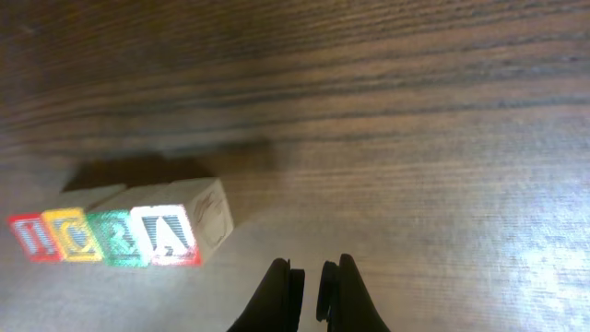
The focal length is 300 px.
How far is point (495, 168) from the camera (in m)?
0.113
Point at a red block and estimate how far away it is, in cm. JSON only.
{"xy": [28, 225], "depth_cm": 16.3}
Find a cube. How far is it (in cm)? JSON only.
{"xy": [64, 218], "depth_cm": 15.1}
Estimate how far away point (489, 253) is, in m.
0.124
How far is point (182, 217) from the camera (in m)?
0.127
